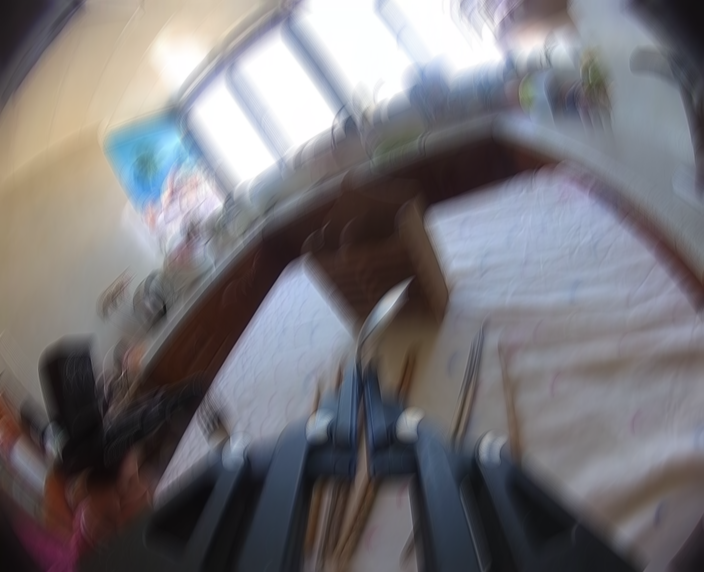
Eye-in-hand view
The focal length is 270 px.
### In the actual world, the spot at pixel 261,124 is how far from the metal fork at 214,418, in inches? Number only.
92

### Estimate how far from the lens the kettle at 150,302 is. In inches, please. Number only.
45

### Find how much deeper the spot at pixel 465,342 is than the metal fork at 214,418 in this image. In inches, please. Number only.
3

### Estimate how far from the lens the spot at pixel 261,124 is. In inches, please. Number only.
71

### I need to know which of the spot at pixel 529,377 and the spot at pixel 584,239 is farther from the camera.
spot at pixel 584,239

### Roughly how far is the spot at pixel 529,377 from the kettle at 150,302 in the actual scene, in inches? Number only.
63

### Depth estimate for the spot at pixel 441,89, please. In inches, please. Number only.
44

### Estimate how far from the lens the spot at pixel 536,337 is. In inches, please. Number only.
9

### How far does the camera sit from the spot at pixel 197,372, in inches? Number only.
40

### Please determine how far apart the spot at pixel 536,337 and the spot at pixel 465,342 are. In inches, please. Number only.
3

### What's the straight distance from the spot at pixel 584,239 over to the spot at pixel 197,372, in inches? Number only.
53

